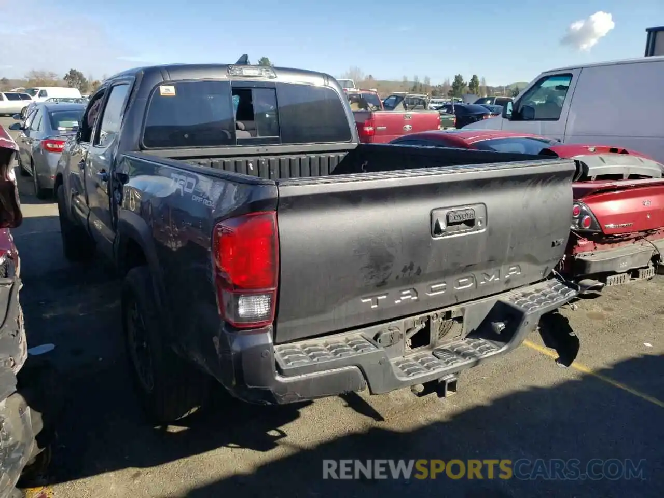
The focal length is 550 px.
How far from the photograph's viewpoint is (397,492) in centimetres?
294

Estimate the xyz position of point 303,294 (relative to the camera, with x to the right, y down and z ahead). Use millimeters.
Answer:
(-128, 205, 2479)

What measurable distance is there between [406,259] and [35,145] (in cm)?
963

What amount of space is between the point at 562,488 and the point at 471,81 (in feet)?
209

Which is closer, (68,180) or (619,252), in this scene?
(619,252)

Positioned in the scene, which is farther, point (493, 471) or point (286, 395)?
point (493, 471)

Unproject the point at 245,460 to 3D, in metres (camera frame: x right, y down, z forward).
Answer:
(-0.50, 1.22, 3.16)

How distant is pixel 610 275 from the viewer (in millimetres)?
4676

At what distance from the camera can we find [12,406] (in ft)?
7.70

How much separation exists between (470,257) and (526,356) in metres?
1.96

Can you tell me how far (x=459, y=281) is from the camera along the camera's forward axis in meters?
2.99

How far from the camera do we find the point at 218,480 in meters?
2.99

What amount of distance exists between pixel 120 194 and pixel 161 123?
0.64 meters

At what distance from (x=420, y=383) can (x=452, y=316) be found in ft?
1.51

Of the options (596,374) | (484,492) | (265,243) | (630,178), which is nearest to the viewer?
(265,243)

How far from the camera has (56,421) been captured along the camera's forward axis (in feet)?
9.28

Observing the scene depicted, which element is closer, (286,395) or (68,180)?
(286,395)

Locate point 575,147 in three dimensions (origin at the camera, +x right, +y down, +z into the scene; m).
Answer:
(2.58, -1.07, 5.80)

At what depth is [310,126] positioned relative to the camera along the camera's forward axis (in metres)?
4.77

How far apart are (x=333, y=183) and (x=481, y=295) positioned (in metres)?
1.23

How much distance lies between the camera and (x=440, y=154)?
13.3ft

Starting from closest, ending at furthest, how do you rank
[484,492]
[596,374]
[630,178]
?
[484,492] → [596,374] → [630,178]

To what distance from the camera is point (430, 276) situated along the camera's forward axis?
2857mm
